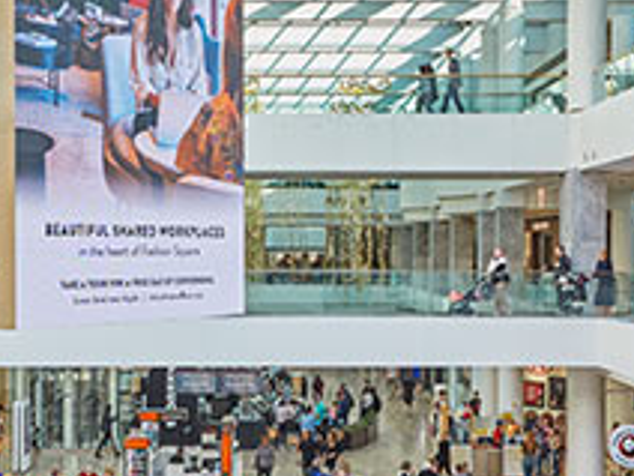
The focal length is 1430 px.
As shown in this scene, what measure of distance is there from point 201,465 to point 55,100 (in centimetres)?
1941

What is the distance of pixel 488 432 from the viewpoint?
2931cm

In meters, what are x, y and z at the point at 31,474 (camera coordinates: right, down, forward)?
(-5.55, 4.58, 27.68)

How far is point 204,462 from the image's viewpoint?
25.5 meters

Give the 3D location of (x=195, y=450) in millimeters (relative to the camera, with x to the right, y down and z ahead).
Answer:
(-2228, 3875, 26124)

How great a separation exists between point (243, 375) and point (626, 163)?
1344 centimetres

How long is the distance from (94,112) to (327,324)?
16052mm

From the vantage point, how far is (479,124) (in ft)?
81.7

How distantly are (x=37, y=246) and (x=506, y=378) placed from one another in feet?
90.9

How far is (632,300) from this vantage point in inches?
804

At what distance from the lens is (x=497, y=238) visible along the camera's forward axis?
34829 mm

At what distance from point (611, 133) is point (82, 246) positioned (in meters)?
15.8

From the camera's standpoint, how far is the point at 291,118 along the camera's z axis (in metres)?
24.9

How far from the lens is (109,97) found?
274 inches

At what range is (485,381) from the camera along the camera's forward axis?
119 ft

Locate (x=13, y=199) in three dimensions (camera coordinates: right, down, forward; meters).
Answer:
(-1.37, -0.18, 6.40)

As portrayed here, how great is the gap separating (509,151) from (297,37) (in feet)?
42.9

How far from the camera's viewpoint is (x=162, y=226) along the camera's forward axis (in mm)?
7337
